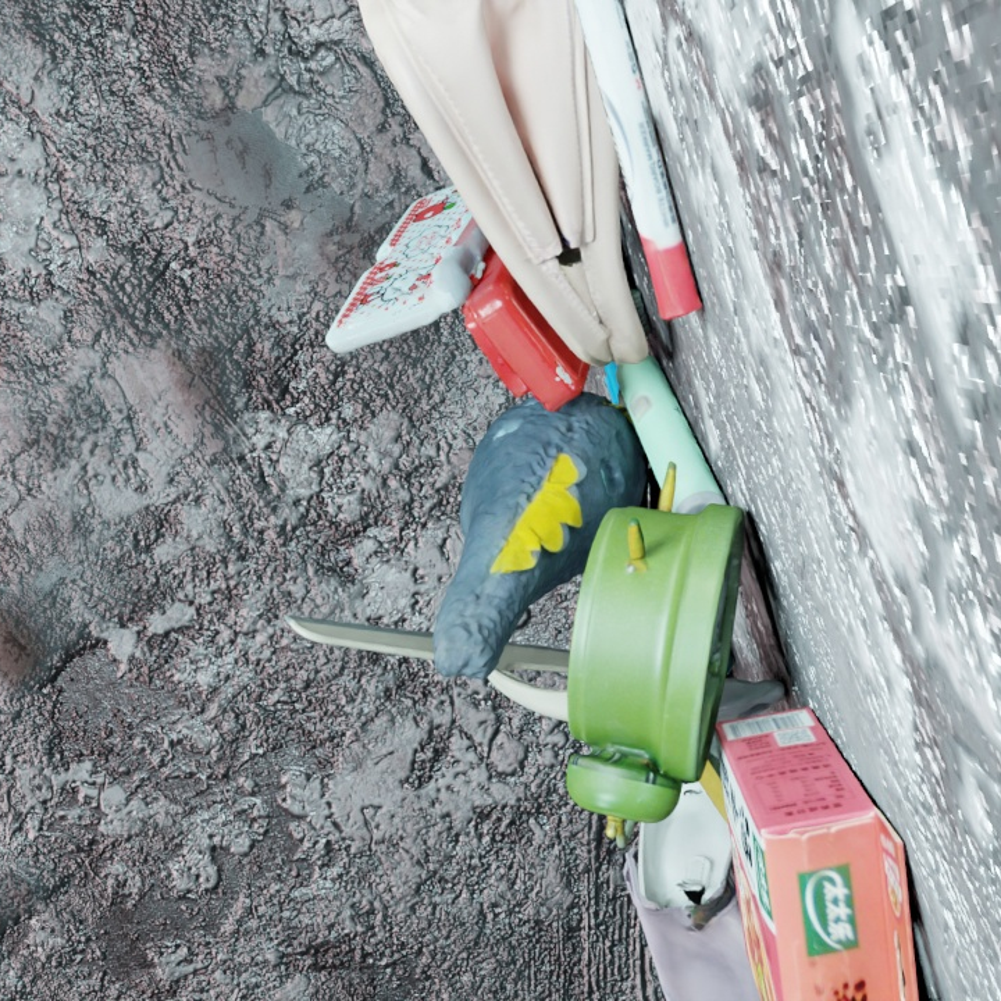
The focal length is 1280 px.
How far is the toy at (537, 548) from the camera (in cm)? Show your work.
Endpoints: (635, 435), (432, 659)
Physical size ≈ 16.8 cm
Size in pixels = √((635 − 432)² + (659 − 435)²) = 302 px
Depth = focal length × physical size ÷ size in pixels = 1280 × 16.8 ÷ 302 = 71.2 cm
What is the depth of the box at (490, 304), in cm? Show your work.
Endpoints: (411, 204), (562, 405)
Physical size ≈ 13.9 cm
Size in pixels = √((562 − 411)² + (405 − 204)²) = 251 px
Depth = focal length × physical size ÷ size in pixels = 1280 × 13.9 ÷ 251 = 70.9 cm
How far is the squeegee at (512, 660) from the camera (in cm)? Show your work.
Endpoints: (289, 626), (783, 701)
Physical size ≈ 26.8 cm
Size in pixels = √((783 − 289)² + (701 − 626)²) = 500 px
Depth = focal length × physical size ÷ size in pixels = 1280 × 26.8 ÷ 500 = 68.6 cm
